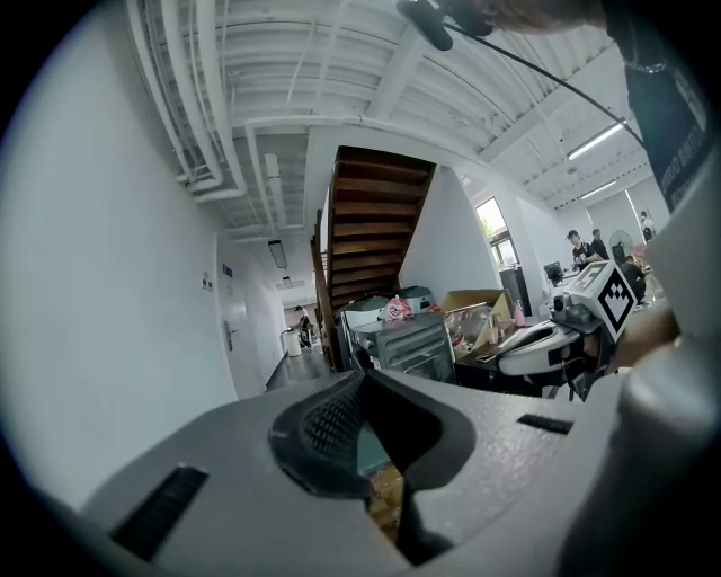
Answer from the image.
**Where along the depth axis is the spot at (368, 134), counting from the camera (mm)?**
1157 mm

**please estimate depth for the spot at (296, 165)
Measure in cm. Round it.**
154 cm

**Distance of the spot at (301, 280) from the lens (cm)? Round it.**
554 cm

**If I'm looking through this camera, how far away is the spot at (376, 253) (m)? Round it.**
2.64 m

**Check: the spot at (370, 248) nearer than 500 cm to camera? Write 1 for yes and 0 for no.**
1

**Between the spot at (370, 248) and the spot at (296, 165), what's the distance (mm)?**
1410 mm

